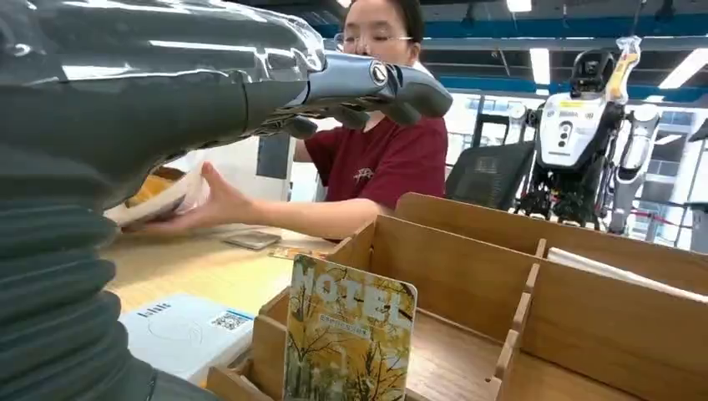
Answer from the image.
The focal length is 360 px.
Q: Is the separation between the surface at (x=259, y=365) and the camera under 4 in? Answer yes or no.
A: no
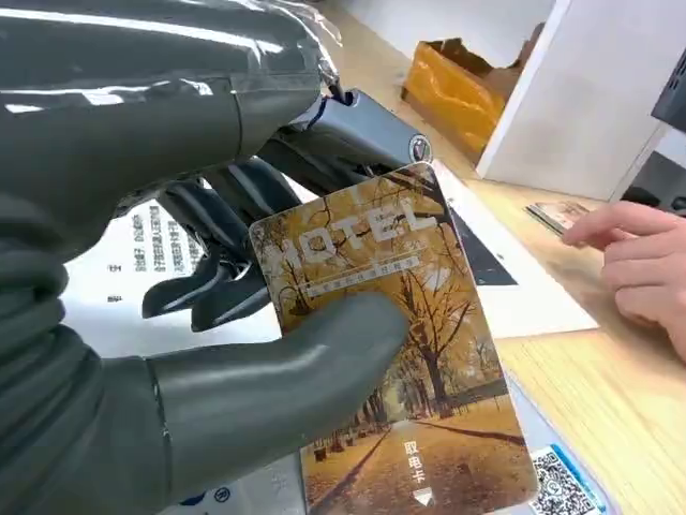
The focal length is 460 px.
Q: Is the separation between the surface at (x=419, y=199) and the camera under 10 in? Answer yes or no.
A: yes
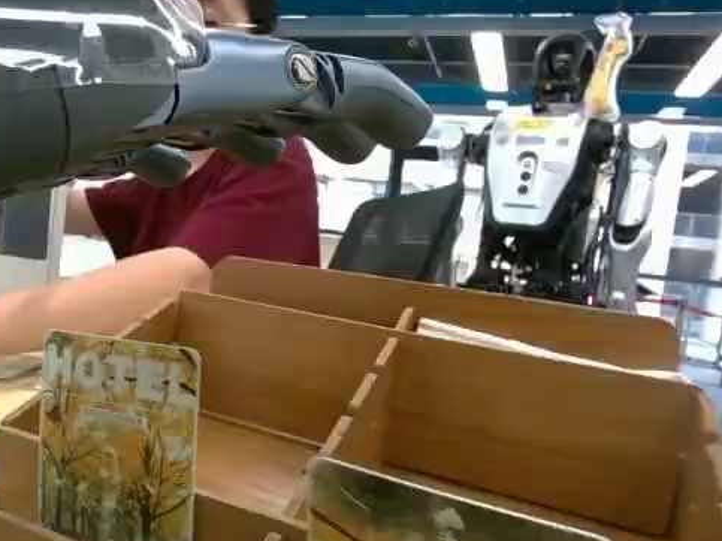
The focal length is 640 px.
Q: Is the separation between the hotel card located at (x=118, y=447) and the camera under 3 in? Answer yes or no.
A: no
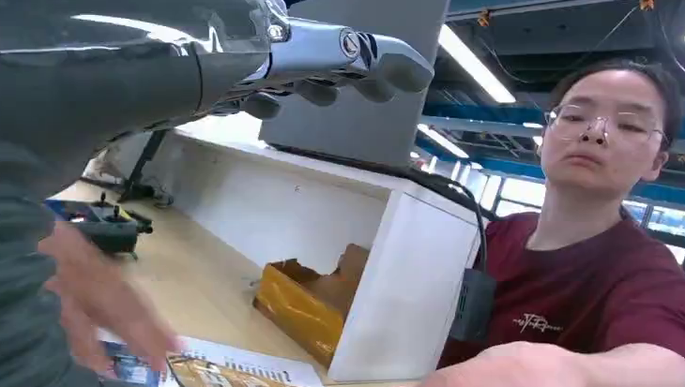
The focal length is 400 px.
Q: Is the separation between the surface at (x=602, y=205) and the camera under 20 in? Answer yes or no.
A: no
